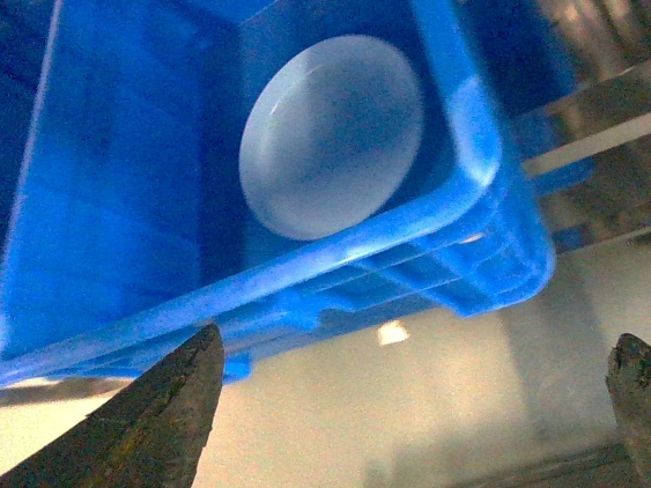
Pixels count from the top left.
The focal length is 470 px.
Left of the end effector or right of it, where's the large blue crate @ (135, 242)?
left
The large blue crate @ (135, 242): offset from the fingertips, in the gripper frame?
left 21.5 cm; down 13.0 cm; forward 26.1 cm
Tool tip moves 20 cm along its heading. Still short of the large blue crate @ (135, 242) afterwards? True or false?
true
